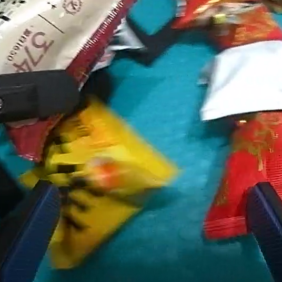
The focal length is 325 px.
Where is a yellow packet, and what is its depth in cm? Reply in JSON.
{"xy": [103, 161], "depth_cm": 13.7}
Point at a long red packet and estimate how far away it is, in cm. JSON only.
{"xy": [267, 161], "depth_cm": 12.7}
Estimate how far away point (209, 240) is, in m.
0.139
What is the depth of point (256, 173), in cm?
12.1
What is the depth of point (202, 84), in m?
0.199
